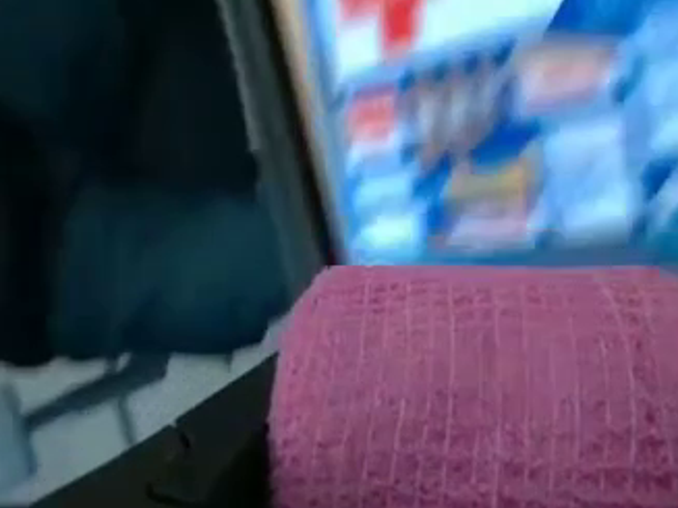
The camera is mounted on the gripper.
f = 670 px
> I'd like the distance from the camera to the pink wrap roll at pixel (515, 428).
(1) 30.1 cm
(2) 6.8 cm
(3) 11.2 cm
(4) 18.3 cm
2
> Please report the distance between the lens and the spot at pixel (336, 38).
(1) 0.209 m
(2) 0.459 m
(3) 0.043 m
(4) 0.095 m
1
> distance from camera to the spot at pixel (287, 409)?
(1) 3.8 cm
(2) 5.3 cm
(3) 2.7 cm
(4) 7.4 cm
4
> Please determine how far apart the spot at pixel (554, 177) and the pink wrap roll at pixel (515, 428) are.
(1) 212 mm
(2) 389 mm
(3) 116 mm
3
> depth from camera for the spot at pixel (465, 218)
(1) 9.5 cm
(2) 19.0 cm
2
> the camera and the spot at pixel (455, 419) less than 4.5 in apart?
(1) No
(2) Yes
2
